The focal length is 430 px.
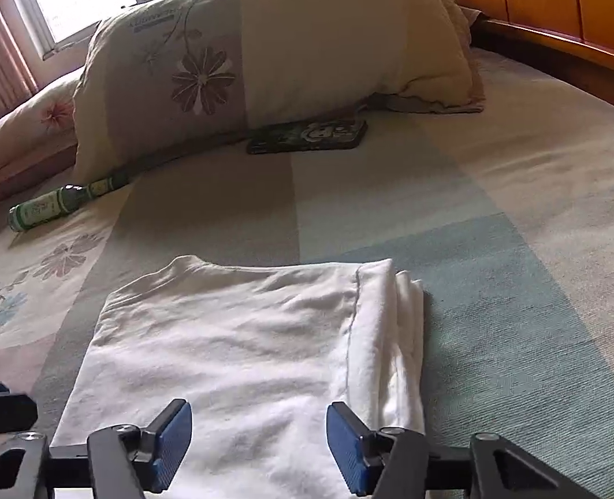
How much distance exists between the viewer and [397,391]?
20.6 cm

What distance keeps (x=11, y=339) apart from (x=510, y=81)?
793 millimetres

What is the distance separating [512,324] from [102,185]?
636 mm

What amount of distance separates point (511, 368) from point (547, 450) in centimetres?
5.4

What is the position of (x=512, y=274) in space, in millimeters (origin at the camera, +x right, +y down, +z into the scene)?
(141, 13, 271)

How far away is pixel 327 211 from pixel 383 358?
0.213m

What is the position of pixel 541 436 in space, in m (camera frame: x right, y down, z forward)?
(0.119, 0.086, 0.176)

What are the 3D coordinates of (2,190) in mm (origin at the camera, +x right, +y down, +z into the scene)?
(-789, -185, 924)

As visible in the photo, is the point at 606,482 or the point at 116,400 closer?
the point at 606,482

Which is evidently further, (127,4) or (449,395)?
(127,4)

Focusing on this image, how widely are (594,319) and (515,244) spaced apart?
0.092 metres

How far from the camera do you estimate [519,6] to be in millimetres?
698

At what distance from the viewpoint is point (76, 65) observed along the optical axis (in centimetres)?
227.2

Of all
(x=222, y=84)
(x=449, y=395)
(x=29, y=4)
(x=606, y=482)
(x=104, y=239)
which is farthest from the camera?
(x=29, y=4)

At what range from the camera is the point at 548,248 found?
282 mm

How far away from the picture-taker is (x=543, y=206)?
0.326m

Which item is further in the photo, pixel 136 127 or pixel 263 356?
pixel 136 127

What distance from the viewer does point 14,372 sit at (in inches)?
12.87

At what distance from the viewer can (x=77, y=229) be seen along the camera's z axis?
22.59 inches

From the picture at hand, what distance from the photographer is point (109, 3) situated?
2.217 metres

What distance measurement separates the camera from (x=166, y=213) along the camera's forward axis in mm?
512

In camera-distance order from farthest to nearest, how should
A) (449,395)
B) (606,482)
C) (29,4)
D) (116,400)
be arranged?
1. (29,4)
2. (116,400)
3. (449,395)
4. (606,482)

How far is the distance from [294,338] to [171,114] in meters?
0.492
